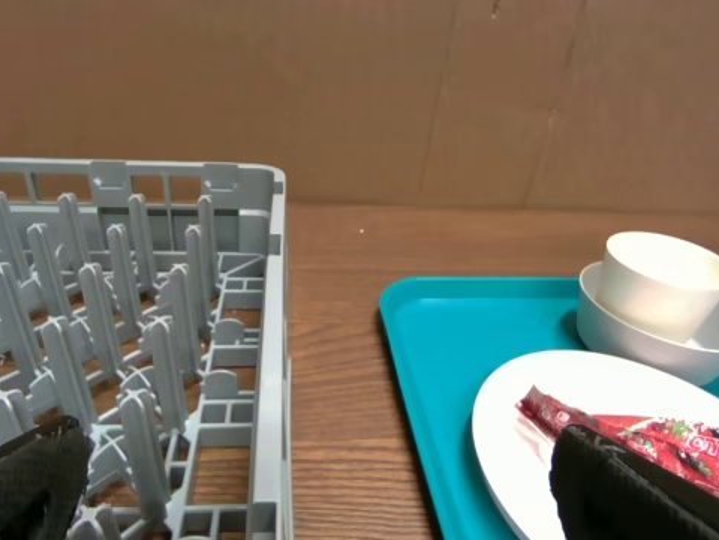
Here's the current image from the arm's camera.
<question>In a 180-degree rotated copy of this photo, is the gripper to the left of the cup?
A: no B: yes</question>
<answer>A</answer>
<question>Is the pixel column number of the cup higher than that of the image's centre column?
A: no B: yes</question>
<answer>B</answer>
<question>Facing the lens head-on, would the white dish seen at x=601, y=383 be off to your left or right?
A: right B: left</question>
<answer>B</answer>
